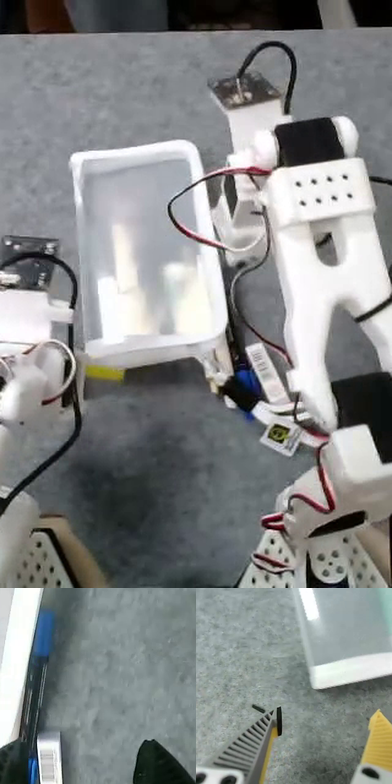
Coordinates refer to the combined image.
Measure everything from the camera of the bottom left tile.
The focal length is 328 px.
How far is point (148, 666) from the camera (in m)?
0.20
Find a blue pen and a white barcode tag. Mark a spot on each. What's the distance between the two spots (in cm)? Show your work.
Blue pen: pixel (42, 645), depth ≈ 19.4 cm
White barcode tag: pixel (51, 771), depth ≈ 22.7 cm
Offset across the image ≈ 8.1 cm
Depth offset = 22.7 - 19.4 = 3.3 cm
Total distance = √(offset across the image² + depth offset²) = √(8.1² + 3.3²) = 8.7 cm
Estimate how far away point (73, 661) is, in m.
0.20
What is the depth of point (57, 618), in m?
0.19
